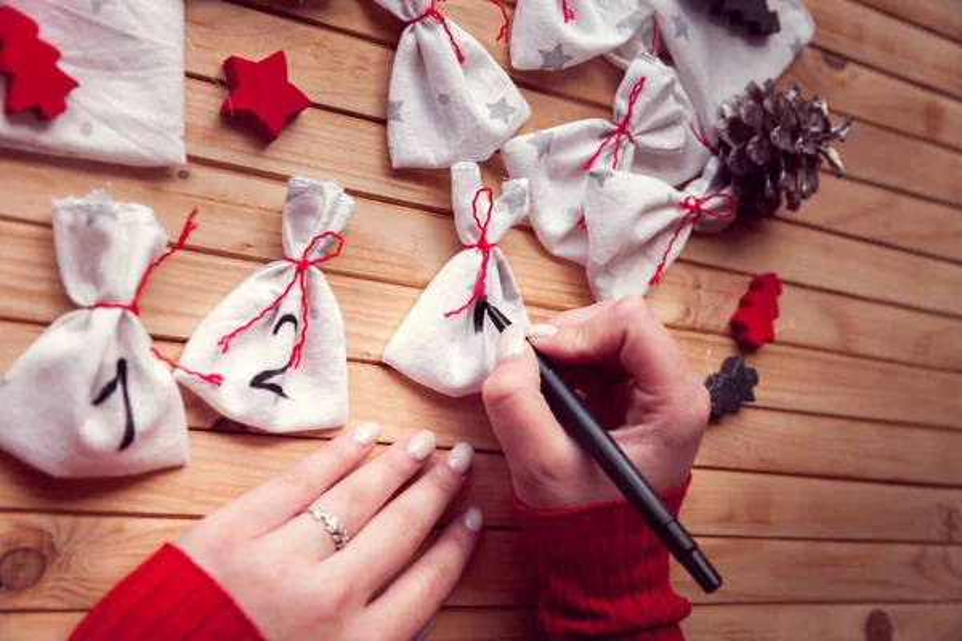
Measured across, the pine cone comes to 68 millimeters.
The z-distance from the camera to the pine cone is 578 millimeters.
